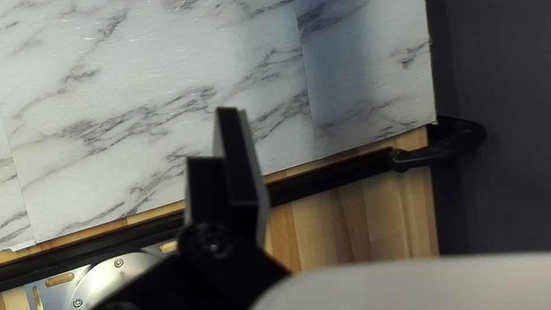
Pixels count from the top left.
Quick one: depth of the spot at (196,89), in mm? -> 594 millimeters
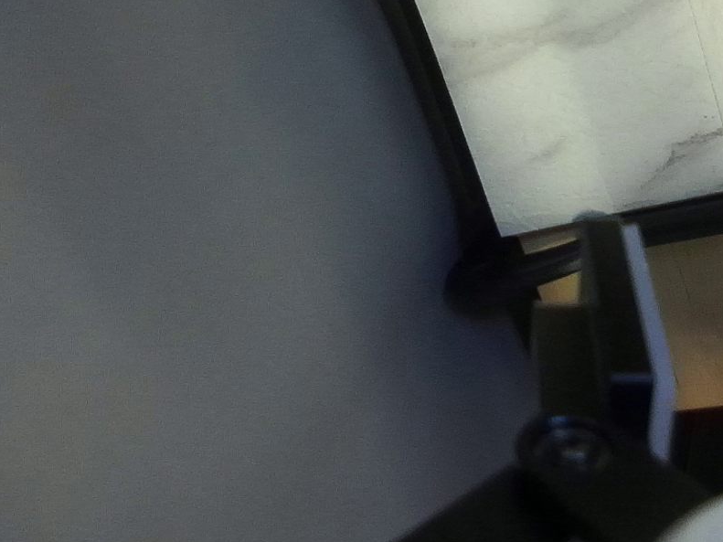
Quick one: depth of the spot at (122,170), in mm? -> 411 millimeters
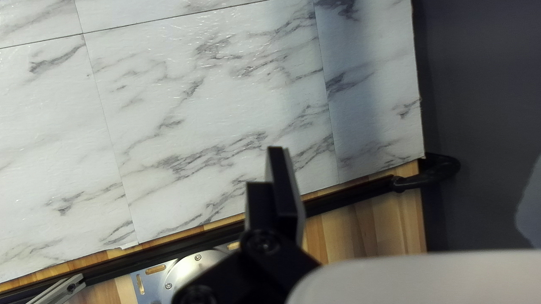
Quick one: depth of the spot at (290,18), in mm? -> 594 millimeters
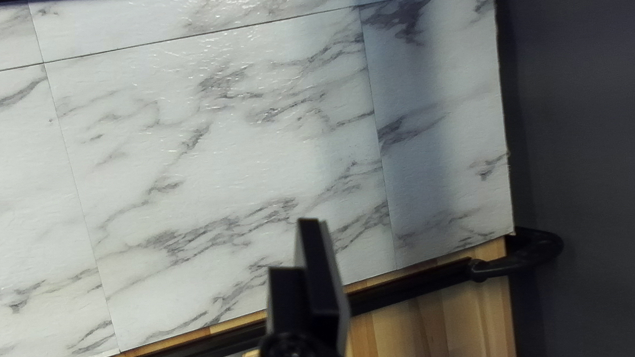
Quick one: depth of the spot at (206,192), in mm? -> 570 millimeters
